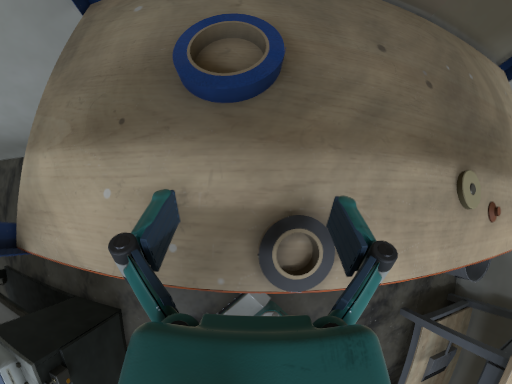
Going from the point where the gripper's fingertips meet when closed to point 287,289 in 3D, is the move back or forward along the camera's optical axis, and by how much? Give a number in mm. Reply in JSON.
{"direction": "forward", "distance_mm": 27}

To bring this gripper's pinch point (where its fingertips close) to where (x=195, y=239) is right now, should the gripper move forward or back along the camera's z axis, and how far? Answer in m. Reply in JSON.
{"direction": "forward", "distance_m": 0.048}

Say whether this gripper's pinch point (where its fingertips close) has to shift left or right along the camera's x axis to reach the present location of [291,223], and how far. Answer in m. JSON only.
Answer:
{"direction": "right", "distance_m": 0.028}

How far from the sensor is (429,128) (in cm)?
20.9

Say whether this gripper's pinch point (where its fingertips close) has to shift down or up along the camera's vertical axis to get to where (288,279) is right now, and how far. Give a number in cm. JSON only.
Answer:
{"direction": "down", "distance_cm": 5.8}

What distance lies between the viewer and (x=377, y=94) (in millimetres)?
211

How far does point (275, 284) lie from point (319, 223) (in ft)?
0.20

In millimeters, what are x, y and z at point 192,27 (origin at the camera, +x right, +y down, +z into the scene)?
(-69, -178, 188)

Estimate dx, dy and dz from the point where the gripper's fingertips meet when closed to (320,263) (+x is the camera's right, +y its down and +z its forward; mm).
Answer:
(52, 47, 30)

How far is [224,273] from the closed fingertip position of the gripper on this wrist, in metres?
0.08

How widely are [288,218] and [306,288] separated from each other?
0.06m

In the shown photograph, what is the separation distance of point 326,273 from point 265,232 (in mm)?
60

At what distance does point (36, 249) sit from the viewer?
0.17 metres

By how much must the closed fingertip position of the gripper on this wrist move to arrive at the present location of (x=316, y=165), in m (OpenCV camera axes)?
(0.056, -0.034, 0.061)

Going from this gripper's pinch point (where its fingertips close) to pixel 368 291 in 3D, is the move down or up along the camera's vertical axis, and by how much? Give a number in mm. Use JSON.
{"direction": "down", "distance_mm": 32}

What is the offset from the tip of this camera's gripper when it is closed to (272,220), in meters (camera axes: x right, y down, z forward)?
(0.015, 0.014, 0.053)

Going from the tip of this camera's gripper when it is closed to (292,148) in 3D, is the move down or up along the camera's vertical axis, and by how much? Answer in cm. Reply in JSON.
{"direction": "up", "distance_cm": 5.0}

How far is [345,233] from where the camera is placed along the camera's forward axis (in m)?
0.11

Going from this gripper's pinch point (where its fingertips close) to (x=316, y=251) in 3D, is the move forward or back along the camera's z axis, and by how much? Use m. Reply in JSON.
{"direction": "forward", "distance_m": 0.039}

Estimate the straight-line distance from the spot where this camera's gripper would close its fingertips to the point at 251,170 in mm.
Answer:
65
